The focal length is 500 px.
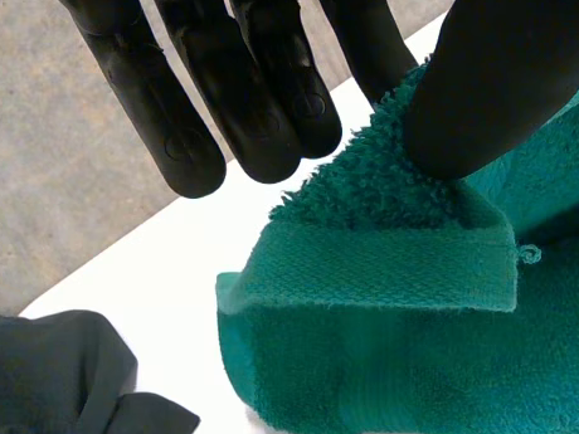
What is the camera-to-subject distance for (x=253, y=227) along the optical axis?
1.683ft

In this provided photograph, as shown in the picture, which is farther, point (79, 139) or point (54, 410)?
point (79, 139)

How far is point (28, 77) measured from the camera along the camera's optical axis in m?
0.58

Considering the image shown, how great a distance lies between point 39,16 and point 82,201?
0.737ft

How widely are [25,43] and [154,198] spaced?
235 millimetres

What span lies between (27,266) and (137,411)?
0.40 m

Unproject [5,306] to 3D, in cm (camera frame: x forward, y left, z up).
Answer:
(66.0, 36.0, -11.3)

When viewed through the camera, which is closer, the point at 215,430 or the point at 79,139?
the point at 215,430

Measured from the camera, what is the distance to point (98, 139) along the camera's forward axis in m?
0.63

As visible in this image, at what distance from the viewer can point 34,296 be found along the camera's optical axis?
2.194ft

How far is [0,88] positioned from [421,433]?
1.892ft

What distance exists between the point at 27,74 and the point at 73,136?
85 millimetres

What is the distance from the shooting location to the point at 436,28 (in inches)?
27.98

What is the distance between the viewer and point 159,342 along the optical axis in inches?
16.34

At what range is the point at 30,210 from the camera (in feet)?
2.07

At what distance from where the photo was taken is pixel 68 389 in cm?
35.2

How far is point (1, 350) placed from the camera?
42.1cm

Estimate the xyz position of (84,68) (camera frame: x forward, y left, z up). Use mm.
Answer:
(600, 245, 179)

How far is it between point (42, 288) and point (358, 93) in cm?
48.6

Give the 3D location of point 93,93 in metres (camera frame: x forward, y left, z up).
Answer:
(0.612, 0.238, 0.151)
